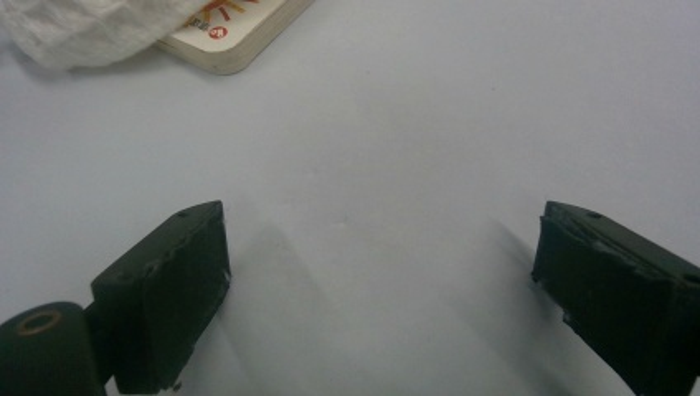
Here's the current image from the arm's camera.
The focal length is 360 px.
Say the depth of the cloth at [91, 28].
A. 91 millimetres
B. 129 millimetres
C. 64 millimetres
B. 129 millimetres
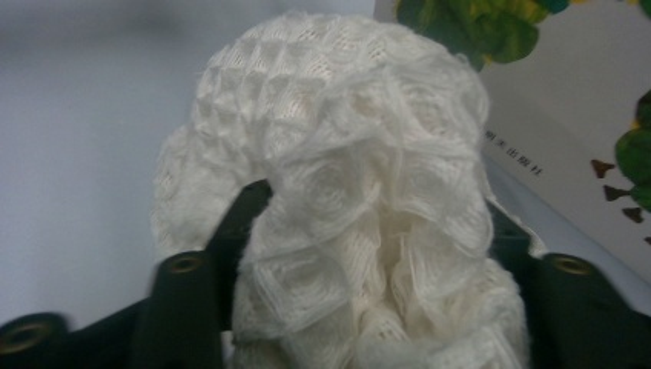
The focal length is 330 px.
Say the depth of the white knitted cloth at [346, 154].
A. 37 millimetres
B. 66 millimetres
B. 66 millimetres
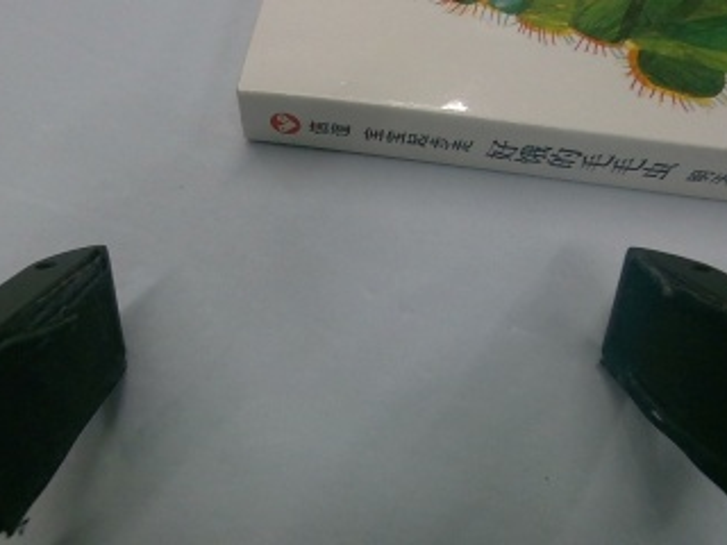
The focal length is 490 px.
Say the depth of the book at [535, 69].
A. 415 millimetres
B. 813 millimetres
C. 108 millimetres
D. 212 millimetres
C. 108 millimetres
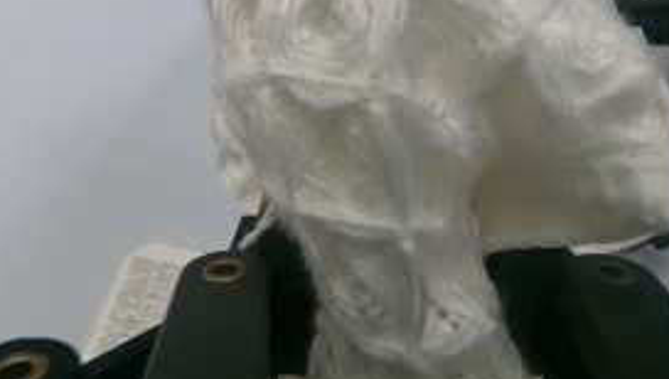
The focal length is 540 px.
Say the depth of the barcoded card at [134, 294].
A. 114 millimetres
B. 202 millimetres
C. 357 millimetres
B. 202 millimetres
